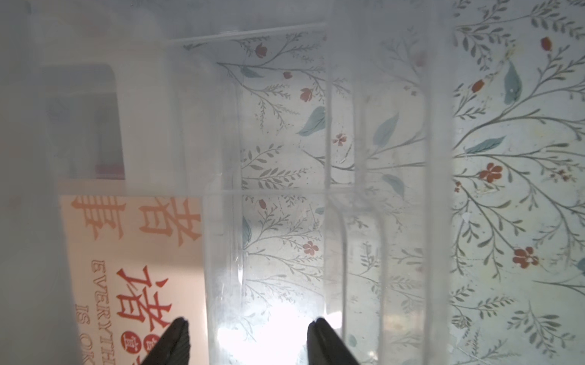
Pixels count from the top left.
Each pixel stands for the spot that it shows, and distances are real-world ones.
direct distance the spot at pixel column 437, row 287–the spot at pixel column 435, row 200: 7.8 cm.
viewer distance to the spot at pixel column 536, row 32: 23.3 cm.
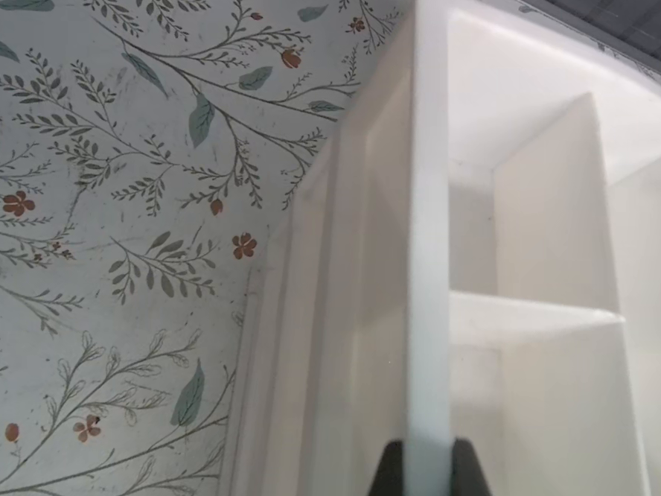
direct distance the spot at pixel column 96, row 181–the spot at pixel column 90, row 284: 6.2 cm.
viewer distance to the spot at pixel column 230, row 229: 36.4 cm.
